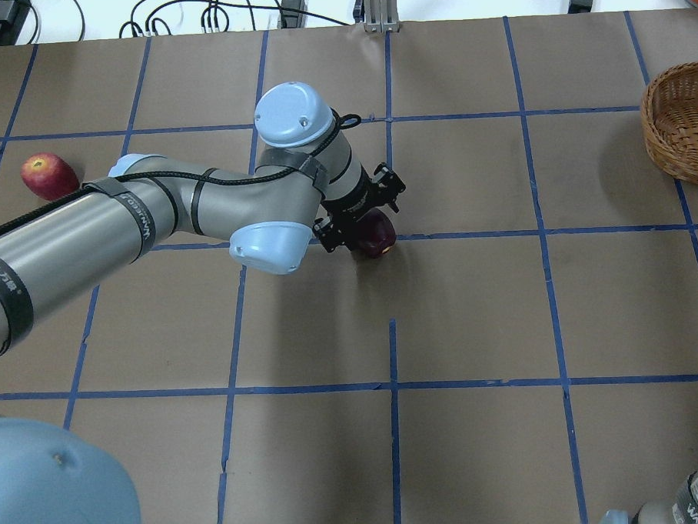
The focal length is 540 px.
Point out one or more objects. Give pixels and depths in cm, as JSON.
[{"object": "black power adapter", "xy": [1, 22], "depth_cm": 122.6}]
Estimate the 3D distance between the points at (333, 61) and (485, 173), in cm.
37.9
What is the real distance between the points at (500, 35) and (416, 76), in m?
0.189
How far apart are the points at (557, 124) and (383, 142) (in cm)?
31.1
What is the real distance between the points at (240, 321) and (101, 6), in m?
0.912
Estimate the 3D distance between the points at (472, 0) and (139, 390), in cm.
103.7
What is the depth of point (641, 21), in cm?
104.2
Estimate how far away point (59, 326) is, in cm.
85.8
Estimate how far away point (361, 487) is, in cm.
73.1
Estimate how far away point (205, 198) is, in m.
0.548
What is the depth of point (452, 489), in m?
0.720
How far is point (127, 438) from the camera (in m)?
0.774
